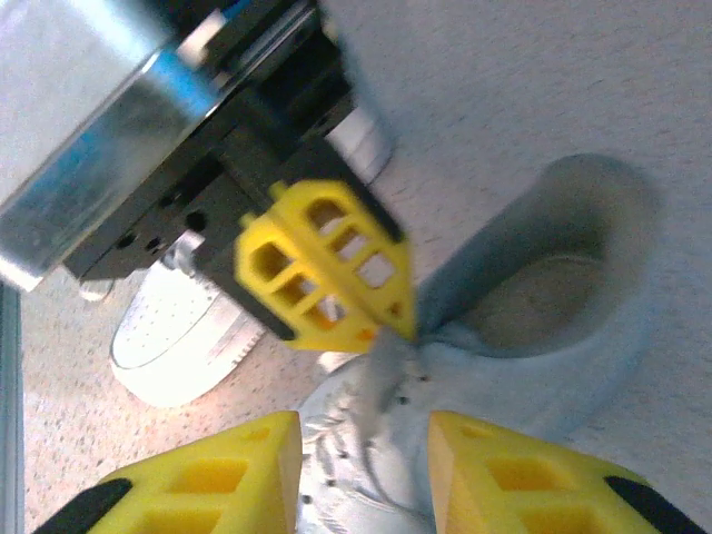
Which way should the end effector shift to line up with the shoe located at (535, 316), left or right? Looks like right.
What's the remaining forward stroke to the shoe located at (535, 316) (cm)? I'd say 13 cm.
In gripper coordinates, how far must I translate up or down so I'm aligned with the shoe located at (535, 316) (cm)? The gripper should go 5 cm down.
